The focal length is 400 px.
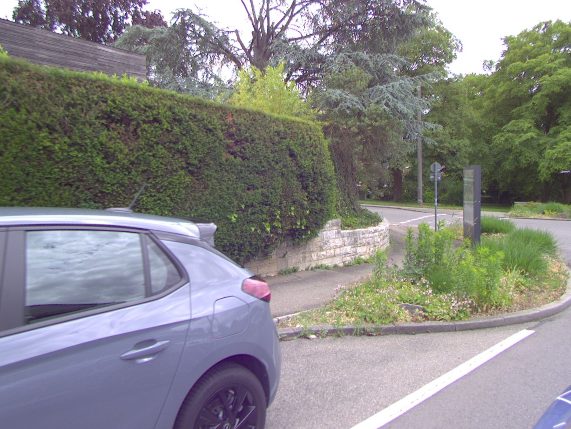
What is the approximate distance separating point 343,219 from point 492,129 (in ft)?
107

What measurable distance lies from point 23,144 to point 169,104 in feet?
6.14

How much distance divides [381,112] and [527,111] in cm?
2980

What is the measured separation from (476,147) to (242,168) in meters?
34.7

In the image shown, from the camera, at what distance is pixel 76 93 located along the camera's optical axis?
441 centimetres

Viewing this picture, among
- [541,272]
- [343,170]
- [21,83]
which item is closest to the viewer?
[21,83]

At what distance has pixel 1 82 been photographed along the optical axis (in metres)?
3.87

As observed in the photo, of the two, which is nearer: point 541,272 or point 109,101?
point 109,101

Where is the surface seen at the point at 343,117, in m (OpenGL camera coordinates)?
(1.43, 2.34, -10.12)

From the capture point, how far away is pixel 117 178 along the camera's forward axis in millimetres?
4757

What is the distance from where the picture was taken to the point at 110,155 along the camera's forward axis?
4.72 meters

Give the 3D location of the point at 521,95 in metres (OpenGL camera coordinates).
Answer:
(20.94, 10.19, -37.26)

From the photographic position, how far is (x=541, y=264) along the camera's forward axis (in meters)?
7.46

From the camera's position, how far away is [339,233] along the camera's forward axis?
874 centimetres

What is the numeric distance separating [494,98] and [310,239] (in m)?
36.0

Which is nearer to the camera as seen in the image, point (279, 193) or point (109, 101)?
point (109, 101)

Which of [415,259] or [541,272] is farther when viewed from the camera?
[541,272]

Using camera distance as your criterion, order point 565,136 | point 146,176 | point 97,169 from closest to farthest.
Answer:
point 97,169 → point 146,176 → point 565,136

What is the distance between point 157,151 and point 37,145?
1453 mm

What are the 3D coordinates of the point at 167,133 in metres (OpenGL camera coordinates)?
(-1.59, 1.05, -5.21)

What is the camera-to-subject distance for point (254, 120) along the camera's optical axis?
6.35 meters

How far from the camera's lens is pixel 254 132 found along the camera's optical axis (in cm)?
628

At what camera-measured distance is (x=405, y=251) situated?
673 centimetres
